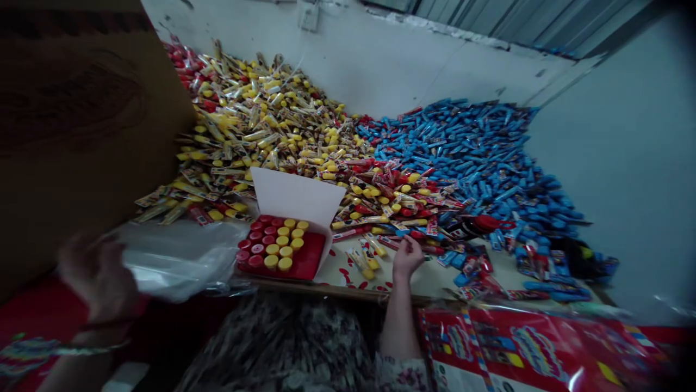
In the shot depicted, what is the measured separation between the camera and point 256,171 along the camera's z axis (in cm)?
29.8

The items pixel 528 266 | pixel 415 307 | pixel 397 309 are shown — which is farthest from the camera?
pixel 528 266

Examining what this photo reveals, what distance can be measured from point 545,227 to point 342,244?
81.8 centimetres

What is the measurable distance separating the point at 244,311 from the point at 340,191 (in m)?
0.448

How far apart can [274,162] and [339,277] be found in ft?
1.718

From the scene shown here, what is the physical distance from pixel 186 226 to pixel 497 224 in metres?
0.841

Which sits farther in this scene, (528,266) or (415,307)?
(528,266)

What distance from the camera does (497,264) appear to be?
592 millimetres

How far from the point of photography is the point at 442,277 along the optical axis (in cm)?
48.1

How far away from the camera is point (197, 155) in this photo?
523 mm

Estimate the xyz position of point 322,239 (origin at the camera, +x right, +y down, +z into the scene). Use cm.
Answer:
(-5.3, 16.9, 49.6)

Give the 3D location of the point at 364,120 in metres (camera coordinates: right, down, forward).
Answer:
(0.157, -0.632, 1.081)

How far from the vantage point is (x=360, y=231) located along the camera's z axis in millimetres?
530

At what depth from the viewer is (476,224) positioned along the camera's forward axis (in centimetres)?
48.4

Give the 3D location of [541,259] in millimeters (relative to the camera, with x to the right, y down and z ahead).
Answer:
(682, 287, 575)

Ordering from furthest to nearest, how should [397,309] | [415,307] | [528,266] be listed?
[528,266]
[415,307]
[397,309]

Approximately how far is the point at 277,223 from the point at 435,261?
19.39 inches

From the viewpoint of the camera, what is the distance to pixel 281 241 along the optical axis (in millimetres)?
387

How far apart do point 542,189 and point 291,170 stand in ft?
3.610

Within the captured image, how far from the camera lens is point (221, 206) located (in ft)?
1.676

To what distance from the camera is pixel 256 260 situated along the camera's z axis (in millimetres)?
344
